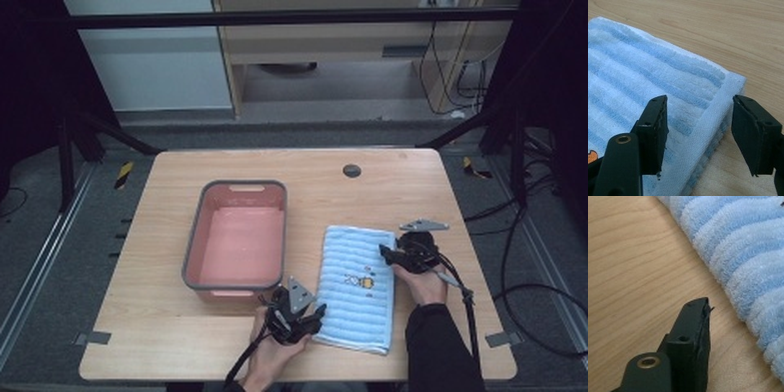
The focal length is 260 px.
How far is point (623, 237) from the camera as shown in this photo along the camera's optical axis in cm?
16.9

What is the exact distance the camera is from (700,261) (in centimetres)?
15.1

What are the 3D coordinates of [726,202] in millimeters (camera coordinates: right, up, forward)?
(23, 51, 147)

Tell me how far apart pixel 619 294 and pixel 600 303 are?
1.1 centimetres

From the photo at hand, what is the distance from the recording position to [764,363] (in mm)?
111

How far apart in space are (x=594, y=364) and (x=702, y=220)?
9.1cm

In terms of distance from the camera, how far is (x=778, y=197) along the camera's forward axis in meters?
0.151

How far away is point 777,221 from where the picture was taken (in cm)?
13.9

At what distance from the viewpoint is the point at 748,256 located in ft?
0.410

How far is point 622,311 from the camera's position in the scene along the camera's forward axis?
13.9 centimetres

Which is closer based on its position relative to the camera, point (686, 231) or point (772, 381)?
point (772, 381)

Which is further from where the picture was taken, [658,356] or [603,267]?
[603,267]

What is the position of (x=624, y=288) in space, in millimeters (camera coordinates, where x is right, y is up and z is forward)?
(-32, 3, 147)

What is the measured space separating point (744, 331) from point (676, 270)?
5.3 cm

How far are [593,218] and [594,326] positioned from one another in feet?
0.267

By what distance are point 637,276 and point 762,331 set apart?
8.0 cm

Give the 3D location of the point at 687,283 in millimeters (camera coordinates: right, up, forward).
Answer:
(1, 6, 143)

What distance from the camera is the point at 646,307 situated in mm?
138

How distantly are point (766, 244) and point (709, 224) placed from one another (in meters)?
0.033

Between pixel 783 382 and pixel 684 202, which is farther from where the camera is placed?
pixel 684 202

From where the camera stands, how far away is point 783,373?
97 mm

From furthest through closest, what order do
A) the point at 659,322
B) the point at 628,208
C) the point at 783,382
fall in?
the point at 628,208, the point at 659,322, the point at 783,382

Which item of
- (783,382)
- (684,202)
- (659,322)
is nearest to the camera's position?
(783,382)
